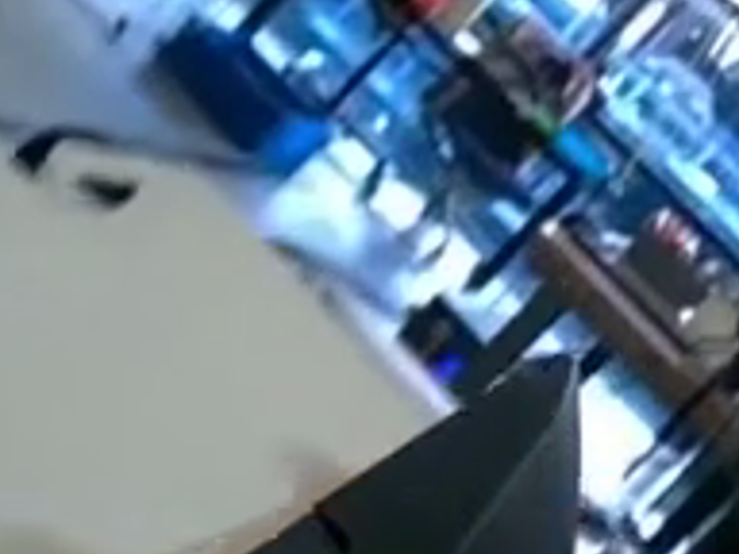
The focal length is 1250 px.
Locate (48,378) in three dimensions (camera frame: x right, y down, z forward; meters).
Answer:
(-0.115, 0.037, 0.514)

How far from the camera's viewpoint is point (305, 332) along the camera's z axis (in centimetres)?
63.3

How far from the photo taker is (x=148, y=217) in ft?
2.08

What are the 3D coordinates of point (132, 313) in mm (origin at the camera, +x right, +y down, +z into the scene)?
(-84, 13, 506)

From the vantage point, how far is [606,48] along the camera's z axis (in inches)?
146.80

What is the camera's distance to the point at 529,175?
326.2cm

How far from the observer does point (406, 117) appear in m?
3.38

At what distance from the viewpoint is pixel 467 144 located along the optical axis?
10.850 feet

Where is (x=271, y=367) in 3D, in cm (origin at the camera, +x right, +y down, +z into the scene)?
(-4.0, 4.0, 59.3)

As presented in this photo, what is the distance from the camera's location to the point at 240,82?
140.70 inches

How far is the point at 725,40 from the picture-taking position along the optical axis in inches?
144.85

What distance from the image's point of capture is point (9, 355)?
519 millimetres
